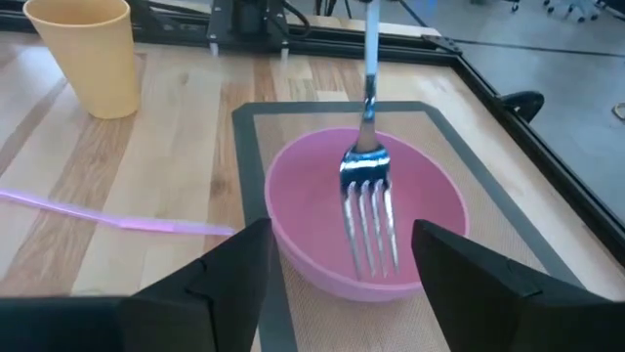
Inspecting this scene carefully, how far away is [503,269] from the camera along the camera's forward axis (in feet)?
0.227

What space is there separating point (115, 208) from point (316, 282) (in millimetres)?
190

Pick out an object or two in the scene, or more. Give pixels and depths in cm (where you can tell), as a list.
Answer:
- silver fork (365, 168)
- pink bowl (312, 196): 27.6 cm

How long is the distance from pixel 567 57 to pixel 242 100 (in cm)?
409.8

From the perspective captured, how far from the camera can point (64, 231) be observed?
0.251 metres

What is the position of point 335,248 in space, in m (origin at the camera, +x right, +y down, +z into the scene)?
(0.019, 0.060, 0.269)

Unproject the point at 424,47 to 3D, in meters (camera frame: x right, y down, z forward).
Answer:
(0.209, -0.246, 0.593)

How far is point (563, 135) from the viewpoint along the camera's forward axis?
85.96 inches

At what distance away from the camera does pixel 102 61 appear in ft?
0.978

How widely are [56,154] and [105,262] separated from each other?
0.463ft

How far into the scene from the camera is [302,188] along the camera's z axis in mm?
267

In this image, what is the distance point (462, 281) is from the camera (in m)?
0.076

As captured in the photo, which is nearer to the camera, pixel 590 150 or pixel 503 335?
pixel 503 335

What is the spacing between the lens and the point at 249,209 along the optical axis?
0.963 ft

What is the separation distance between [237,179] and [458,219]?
0.668ft

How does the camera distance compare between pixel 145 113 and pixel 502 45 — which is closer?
pixel 145 113

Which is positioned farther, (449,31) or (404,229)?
(449,31)

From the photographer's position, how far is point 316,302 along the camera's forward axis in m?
0.242
